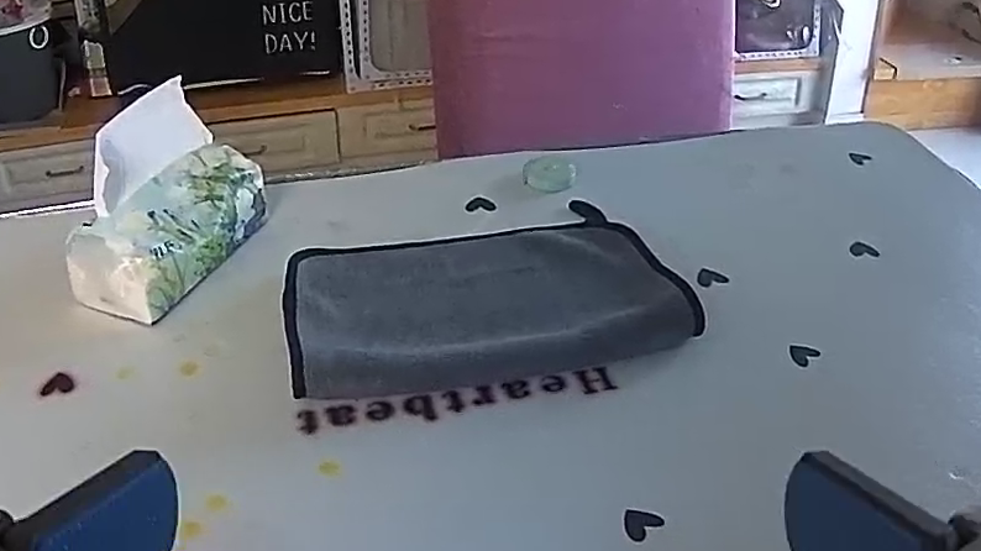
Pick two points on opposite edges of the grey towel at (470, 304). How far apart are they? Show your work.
Real size: about 29.3 cm
Endpoints: (287, 337), (668, 269)
Apparent size = sqrt((668 - 287)^2 + (337 - 269)^2) = 387 px
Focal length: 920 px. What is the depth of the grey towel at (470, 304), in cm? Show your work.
Distance = focal length * real size / apparent size = 920 * 29.3 / 387 = 69.7 cm
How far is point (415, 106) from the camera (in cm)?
235.0
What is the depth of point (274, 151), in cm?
232.1
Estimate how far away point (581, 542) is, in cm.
51.2
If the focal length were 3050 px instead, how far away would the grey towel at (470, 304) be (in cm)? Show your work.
Distance = focal length * real size / apparent size = 3050 * 29.3 / 387 = 230.9 cm
